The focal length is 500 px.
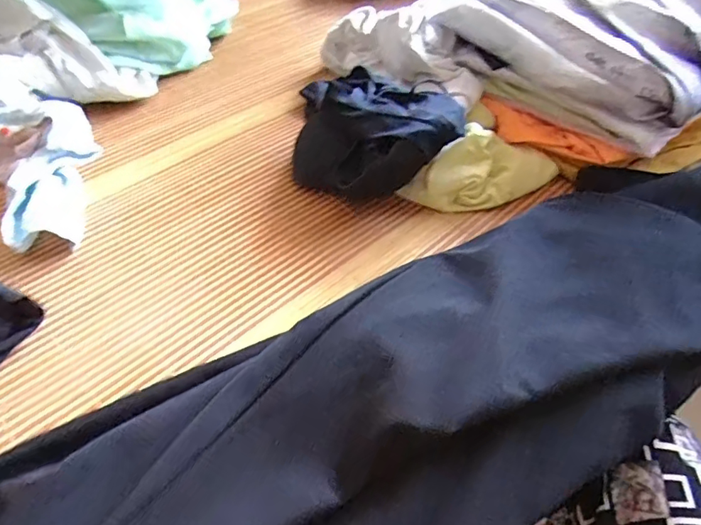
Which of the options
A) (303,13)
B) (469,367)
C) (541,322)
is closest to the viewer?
(469,367)

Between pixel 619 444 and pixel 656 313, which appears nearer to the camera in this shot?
pixel 619 444

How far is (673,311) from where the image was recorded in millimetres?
441

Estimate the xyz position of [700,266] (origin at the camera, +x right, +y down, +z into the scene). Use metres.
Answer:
(0.333, 0.004, 0.480)

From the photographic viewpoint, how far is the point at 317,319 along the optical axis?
0.403 metres

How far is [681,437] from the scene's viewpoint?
0.450 m

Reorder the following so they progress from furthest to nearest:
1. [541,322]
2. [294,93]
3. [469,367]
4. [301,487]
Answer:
[294,93] > [541,322] > [469,367] > [301,487]

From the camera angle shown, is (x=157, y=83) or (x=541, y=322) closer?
(x=541, y=322)

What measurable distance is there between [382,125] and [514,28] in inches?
8.55

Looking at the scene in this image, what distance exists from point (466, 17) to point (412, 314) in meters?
0.415

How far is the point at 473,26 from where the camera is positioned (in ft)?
2.015

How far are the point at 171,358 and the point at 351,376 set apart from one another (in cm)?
15.9

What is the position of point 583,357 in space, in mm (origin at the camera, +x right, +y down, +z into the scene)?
(181, 73, 391)

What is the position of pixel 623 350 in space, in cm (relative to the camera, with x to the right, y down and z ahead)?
(21.6, 7.0, 39.9)

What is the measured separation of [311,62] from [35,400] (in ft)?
1.937

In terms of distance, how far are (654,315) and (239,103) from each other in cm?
56.9

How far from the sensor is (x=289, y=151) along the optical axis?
0.613 metres

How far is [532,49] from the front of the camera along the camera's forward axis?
562 millimetres

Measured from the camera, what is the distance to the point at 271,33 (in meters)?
0.885

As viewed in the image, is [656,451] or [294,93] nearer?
[656,451]

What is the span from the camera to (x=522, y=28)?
22.36 inches

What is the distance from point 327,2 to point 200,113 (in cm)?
43.1

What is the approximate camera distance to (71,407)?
393 millimetres
